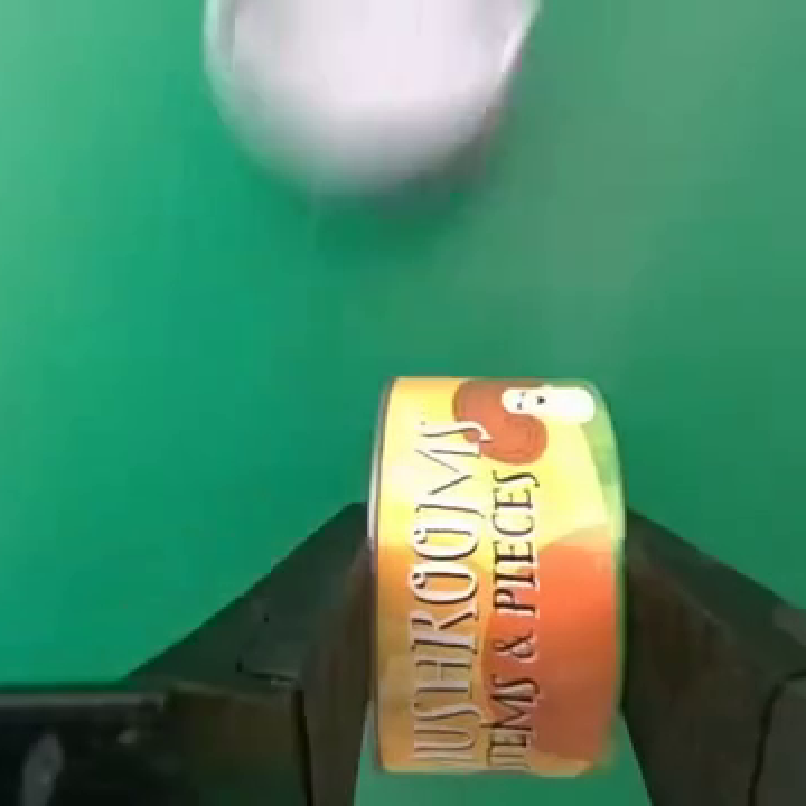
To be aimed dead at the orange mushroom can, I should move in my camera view up.
